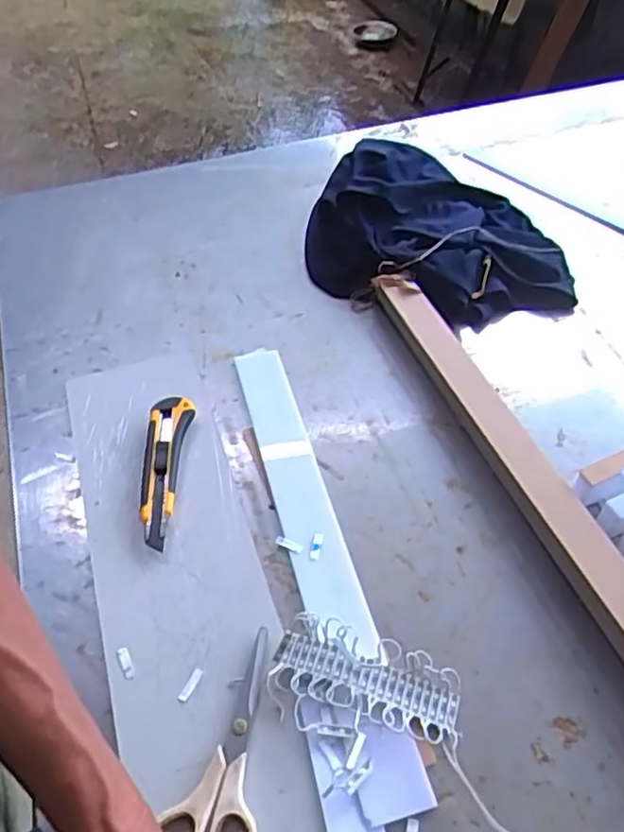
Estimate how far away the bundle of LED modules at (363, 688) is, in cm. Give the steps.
Edge pixels: (275, 652), (460, 702)
Actual span across the view ~ 14.4 cm
Span in pixels = sqrt((460 - 275)**2 + (702 - 652)**2) = 192 px
Focal length ~ 650 px
Depth = focal length * actual span / span in pixels = 650 * 14.4 / 192 = 48.8 cm
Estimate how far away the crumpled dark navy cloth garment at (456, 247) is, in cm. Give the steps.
Edge pixels: (309, 217), (575, 286)
Actual span across the view ~ 34.1 cm
Span in pixels = sqrt((575 - 309)**2 + (286 - 217)**2) = 275 px
Depth = focal length * actual span / span in pixels = 650 * 34.1 / 275 = 80.6 cm
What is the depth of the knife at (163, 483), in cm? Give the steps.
Edge pixels: (181, 396), (147, 546)
Actual span across the view ~ 14.4 cm
Span in pixels = sqrt((181 - 147)**2 + (546 - 396)**2) = 154 px
Depth = focal length * actual span / span in pixels = 650 * 14.4 / 154 = 60.8 cm
